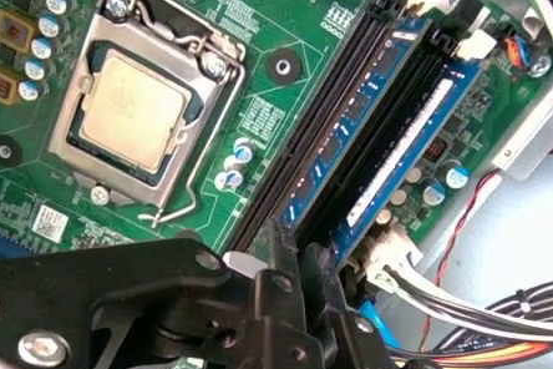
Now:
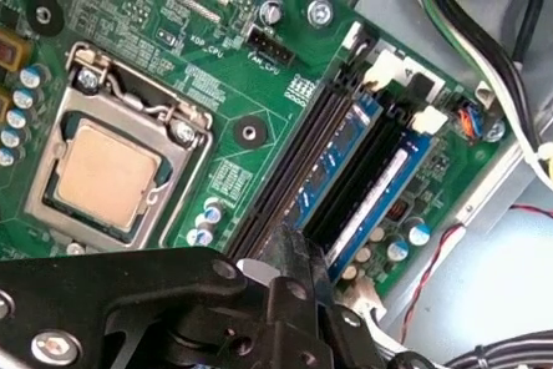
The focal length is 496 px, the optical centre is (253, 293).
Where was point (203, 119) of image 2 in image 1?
[236, 50]
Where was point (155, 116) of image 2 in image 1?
[185, 47]
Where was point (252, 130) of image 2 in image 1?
[286, 64]
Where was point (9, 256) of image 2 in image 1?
[30, 202]
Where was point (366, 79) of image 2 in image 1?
[410, 2]
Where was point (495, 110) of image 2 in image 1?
[543, 39]
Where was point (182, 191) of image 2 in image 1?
[212, 130]
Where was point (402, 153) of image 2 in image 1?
[446, 83]
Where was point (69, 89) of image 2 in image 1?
[96, 16]
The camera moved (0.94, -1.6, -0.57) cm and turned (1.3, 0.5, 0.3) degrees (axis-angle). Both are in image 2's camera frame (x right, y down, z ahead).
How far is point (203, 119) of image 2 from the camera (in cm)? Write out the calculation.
Same point in image 1: (236, 50)
Lens distortion: small
With the camera's turn undone = (236, 50) rotated by (-1.3, -0.5, -0.3) degrees = (231, 64)
Shift in y = 64 - 119 = -55 px
Pixels from centre = 64 - 293 = -229 px
Depth = (focal length * move down - pixels from centre * move ahead) / shift = (496 * (-1.6) - (-229) * (-0.57)) / (-55) = (-793.6 - 130.53) / (-55) = -924.13 / (-55) = 16.8 cm
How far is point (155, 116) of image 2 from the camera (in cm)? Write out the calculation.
Same point in image 1: (185, 47)
Lens distortion: small
With the camera's turn undone = (185, 47) rotated by (-1.3, -0.5, -0.3) degrees = (180, 61)
Shift in y = 61 - 116 = -55 px
Pixels from centre = 61 - 293 = -232 px
Depth = (focal length * move down - pixels from centre * move ahead) / shift = (496 * (-1.6) - (-232) * (-0.57)) / (-55) = (-793.6 - 132.24) / (-55) = -925.84 / (-55) = 16.8 cm
